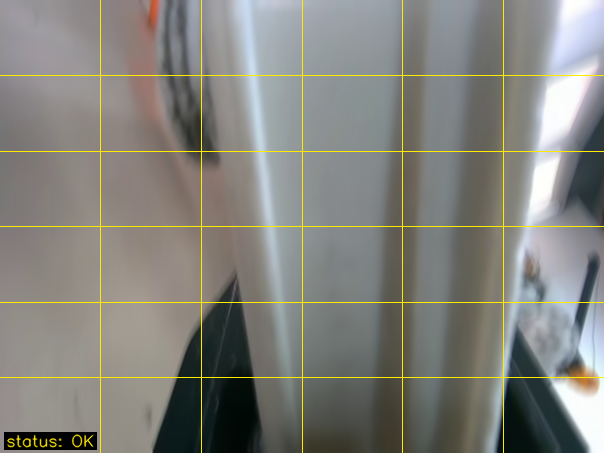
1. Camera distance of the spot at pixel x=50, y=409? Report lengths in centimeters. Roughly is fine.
14 cm.
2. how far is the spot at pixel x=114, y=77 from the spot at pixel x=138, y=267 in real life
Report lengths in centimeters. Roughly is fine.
16 cm.
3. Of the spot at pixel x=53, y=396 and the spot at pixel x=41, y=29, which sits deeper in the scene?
The spot at pixel x=41, y=29.
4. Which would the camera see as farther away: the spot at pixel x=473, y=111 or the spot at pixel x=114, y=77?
The spot at pixel x=114, y=77.
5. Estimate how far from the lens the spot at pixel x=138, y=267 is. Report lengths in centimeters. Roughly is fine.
21 cm.
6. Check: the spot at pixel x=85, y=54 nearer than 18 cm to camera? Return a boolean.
False
